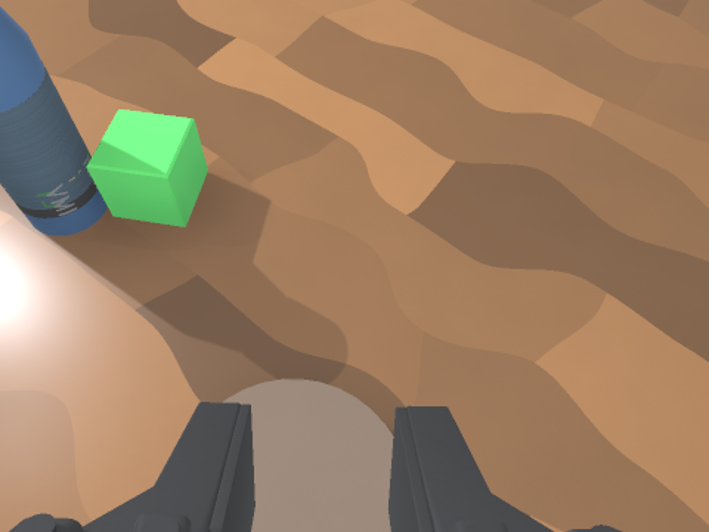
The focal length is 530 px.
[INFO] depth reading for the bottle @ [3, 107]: 198 mm
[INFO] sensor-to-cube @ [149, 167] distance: 240 mm
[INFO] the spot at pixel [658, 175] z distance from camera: 305 mm
